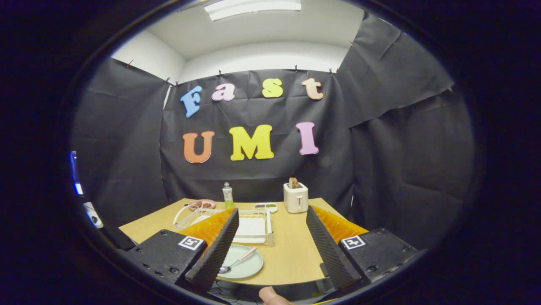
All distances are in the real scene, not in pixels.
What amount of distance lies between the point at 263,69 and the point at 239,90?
1.291 ft

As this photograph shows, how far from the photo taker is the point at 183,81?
113.4 centimetres

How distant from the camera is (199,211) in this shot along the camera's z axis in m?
0.623

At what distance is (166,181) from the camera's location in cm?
98.3

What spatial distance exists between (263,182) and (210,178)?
458 mm

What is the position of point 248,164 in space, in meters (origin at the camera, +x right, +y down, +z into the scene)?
(-0.211, 0.086, 1.083)

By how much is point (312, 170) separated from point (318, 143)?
0.261 meters

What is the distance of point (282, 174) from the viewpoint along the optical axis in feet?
3.526

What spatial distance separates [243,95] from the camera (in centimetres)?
112.3

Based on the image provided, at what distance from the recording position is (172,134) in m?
1.030

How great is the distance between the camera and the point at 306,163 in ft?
3.592

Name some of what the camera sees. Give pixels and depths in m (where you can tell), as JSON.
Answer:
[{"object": "pink dish", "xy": [201, 205], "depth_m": 0.820}, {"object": "pale green plate", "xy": [247, 267]}, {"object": "small clear bottle", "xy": [228, 195]}, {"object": "white wire dish rack", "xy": [253, 224]}, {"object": "small white tray", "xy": [266, 207]}, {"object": "white toaster", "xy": [295, 197], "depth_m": 0.727}]

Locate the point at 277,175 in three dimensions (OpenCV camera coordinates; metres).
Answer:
(0.027, 0.181, 1.073)

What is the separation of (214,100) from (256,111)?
0.451 meters

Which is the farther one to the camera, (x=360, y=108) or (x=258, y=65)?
(x=258, y=65)

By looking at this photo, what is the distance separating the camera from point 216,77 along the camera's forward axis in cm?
112.1

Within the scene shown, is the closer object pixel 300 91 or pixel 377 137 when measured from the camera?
pixel 377 137

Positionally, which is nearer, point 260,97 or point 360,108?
point 360,108
